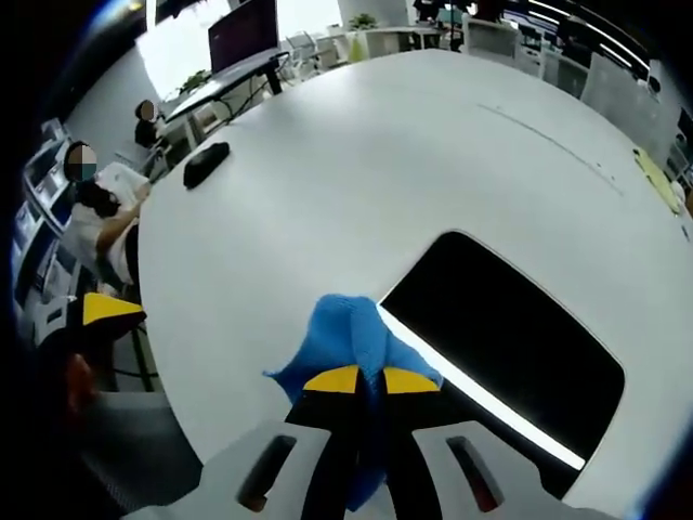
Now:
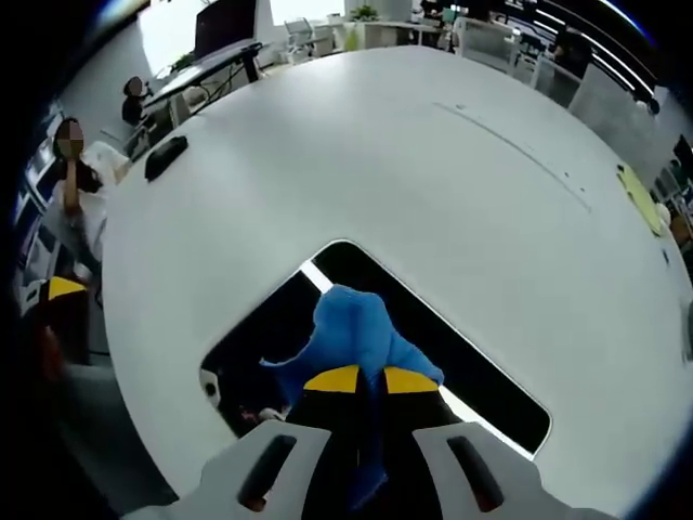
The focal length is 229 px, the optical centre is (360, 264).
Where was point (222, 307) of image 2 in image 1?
hidden
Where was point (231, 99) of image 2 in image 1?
[265, 107]
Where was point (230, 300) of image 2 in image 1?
hidden
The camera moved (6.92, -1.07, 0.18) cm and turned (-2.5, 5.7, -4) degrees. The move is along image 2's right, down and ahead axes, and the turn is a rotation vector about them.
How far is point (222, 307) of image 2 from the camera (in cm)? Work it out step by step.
Match in image 1: hidden, so can't triangulate
Depth ≈ 15.3 cm
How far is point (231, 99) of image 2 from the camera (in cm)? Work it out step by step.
Match in image 1: (265, 107)
Lens distortion: too large to triangulate
Depth ≈ 36.1 cm
